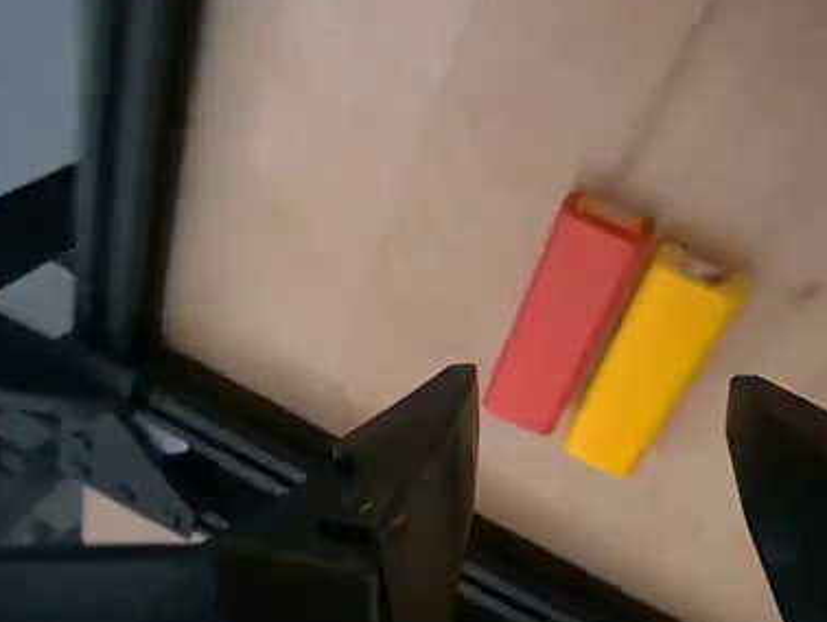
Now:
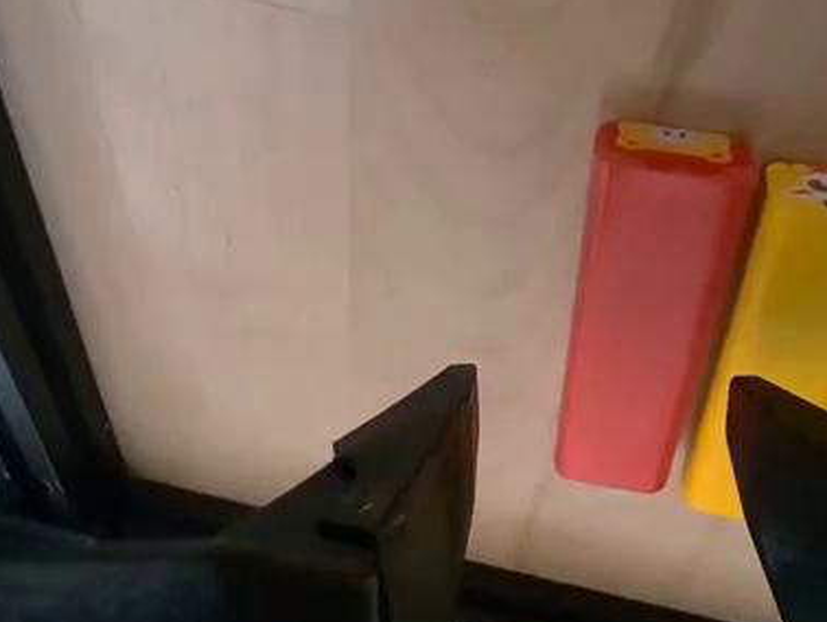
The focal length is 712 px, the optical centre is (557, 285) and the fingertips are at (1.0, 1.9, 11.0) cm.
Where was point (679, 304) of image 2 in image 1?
[587, 314]
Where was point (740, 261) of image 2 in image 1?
[629, 297]
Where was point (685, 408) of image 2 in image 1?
[578, 381]
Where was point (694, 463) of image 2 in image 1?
[575, 421]
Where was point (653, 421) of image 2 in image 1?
[555, 386]
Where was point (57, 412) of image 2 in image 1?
[146, 258]
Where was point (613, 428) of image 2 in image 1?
[528, 385]
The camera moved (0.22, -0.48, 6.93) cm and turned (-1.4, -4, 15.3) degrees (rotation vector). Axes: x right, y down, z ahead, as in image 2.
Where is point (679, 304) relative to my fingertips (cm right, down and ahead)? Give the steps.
Match in image 1: (587, 314)
Lens distortion: small
Without the rotation = (587, 314) rotated by (1.4, 4, -15.3) degrees = (641, 281)
Disparity in x = 641 − 679 = -38 px
Pixels from centre = 641 − 557 = 84 px
Depth = (focal length × move right − pixels from centre × move ahead) ÷ disparity = (712 × 0.22 − 84 × 6.93) ÷ (-38) = (156.64 − 582.12) ÷ (-38) = -425.48 ÷ (-38) = 11.2 cm
Right of the camera = (x − centre x) × depth ÷ focal length = (679 − 557) × 11.2 ÷ 712 = 1.9 cm
Down from the camera = (y − centre y) × depth ÷ focal length = (304 − 285) × 11.2 ÷ 712 = 0.3 cm
Offset = (right, down, depth) − fingertips = (1.9, 0.3, 11.2) − (1.0, 1.9, 11.0) = (0.9, -1.6, 0.2) cm
Between the fingers? maybe
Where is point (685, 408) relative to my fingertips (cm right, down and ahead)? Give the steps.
Match in image 1: (578, 381)
Lens distortion: small
Without the rotation = (578, 381) rotated by (1.4, 4, -15.3) degrees = (650, 348)
Disparity in y = 348 − 408 = -60 px
Pixels from centre = 348 − 285 = 63 px
Depth = (focal length × move down − pixels from centre × move ahead) ÷ disparity = (712 × (-0.48) − 63 × 6.93) ÷ (-60) = (-341.76 − 436.59) ÷ (-60) = -778.35 ÷ (-60) = 13.0 cm
Right of the camera = (x − centre x) × depth ÷ focal length = (685 − 557) × 13.0 ÷ 712 = 2.3 cm
Down from the camera = (y − centre y) × depth ÷ focal length = (408 − 285) × 13.0 ÷ 712 = 2.2 cm
Offset = (right, down, depth) − fingertips = (2.3, 2.2, 13.0) − (1.0, 1.9, 11.0) = (1.3, 0.3, 2.0) cm
Between the fingers? no
